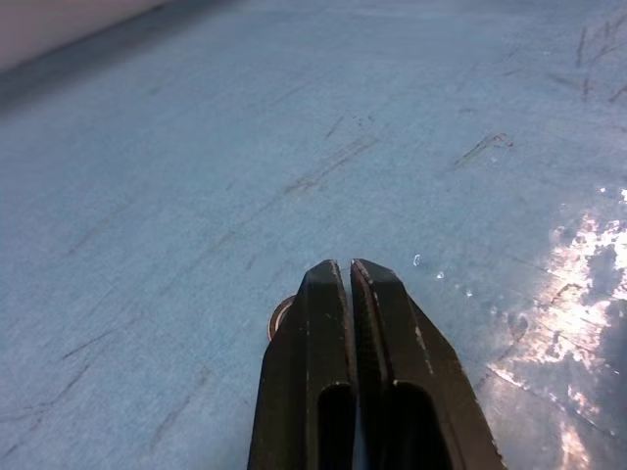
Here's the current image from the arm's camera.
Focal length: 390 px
Operator: Tell me the distance between the camera and pixel (x=303, y=44).
Robot: Depth: 25.0 centimetres.
Operator: Range to pixel (x=598, y=422)?
Robot: Depth: 7.9 centimetres.
Operator: At what distance from the camera does pixel (x=199, y=30) appear?
Robot: I'd say 31.5 centimetres.
Operator: Compute the depth of pixel (x=144, y=358) in camera coordinates.
Robot: That's 11.2 centimetres.
Operator: Find the depth of pixel (x=118, y=368).
Robot: 11.1 centimetres from the camera.
Operator: Pixel (x=44, y=309) from pixel (x=118, y=368), distance?
Robot: The distance is about 4.5 centimetres.
Operator: Give me the direct distance from pixel (x=538, y=116) to pixel (x=303, y=44).
Robot: It comes to 15.9 centimetres.
